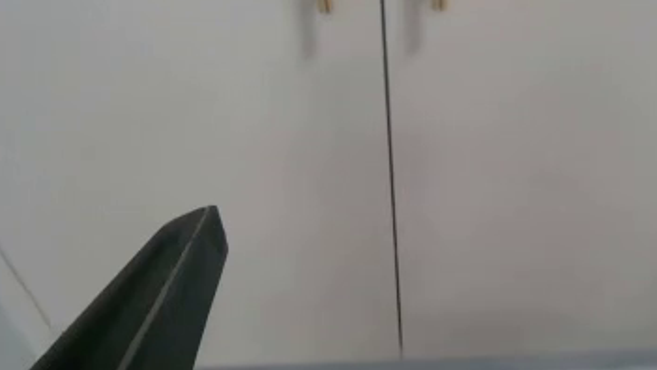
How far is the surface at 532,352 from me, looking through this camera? 71.6 cm.
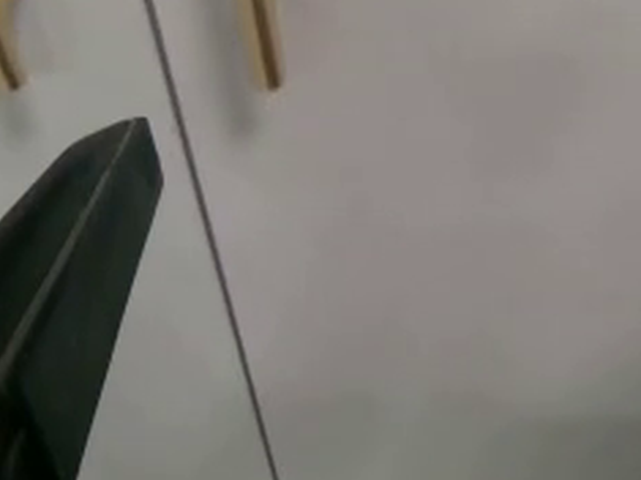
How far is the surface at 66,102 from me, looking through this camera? 29.8 cm.
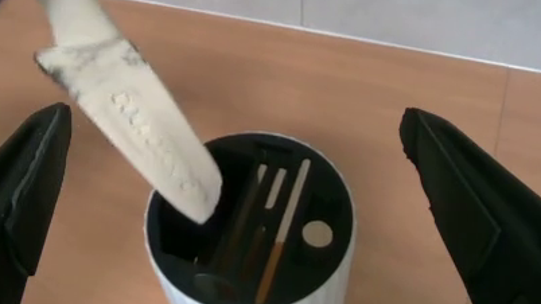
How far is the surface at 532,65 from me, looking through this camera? 63.5 cm.
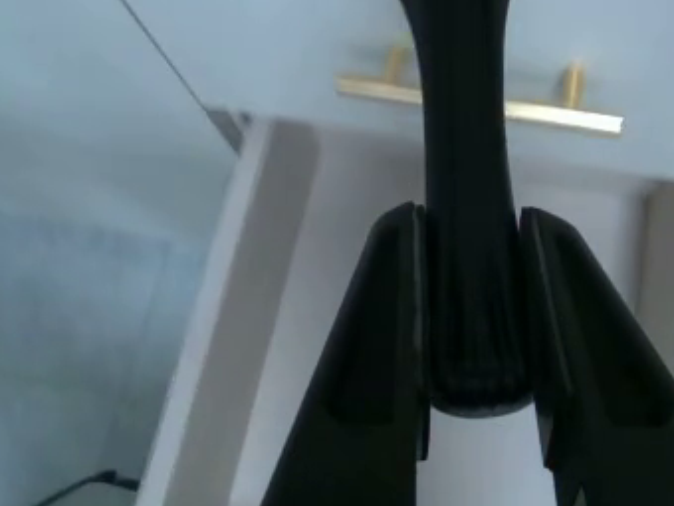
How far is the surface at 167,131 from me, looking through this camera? 45.5 cm.
